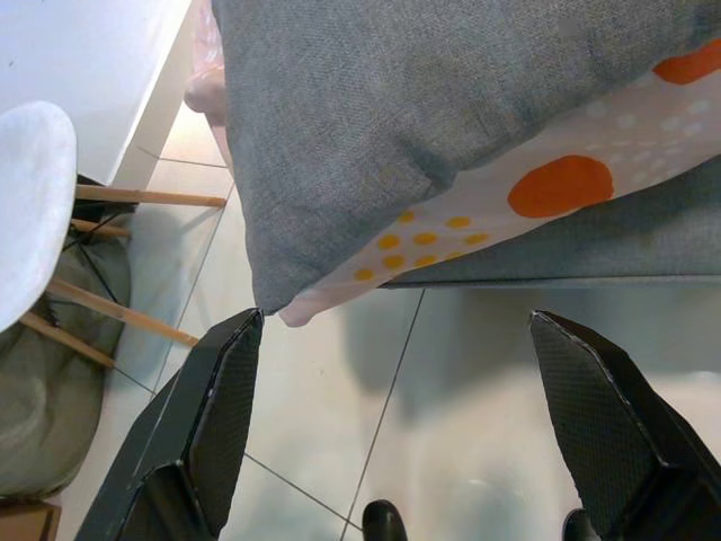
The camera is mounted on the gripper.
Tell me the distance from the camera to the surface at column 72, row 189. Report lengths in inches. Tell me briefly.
Around 29.7 in.
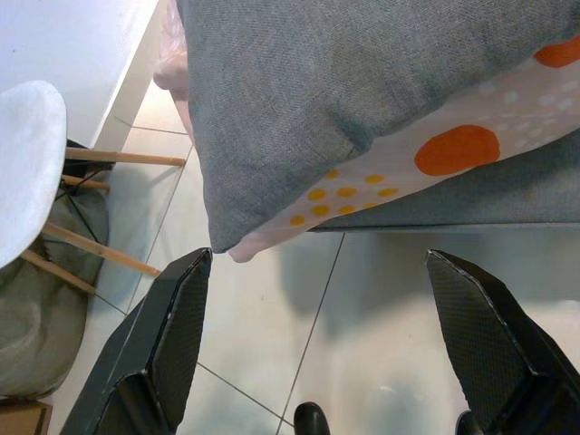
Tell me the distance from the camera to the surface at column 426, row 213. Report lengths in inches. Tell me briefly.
Around 13.5 in.
